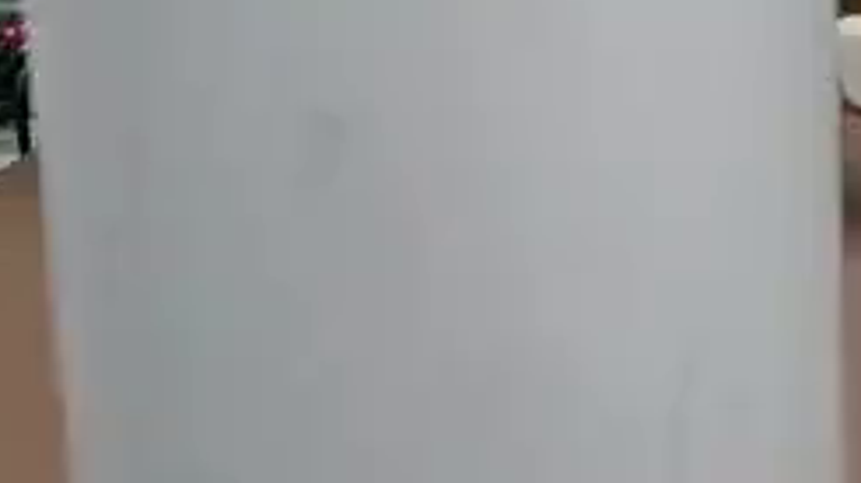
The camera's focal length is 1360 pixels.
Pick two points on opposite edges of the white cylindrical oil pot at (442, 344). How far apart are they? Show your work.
True size ≈ 5.3 cm
Edge pixels: (54, 278), (838, 261)
Size in the image = √((838 - 54)² + (278 - 261)²) = 784 px
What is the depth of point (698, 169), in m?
0.084
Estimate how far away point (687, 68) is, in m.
0.083
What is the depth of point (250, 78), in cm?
7.8
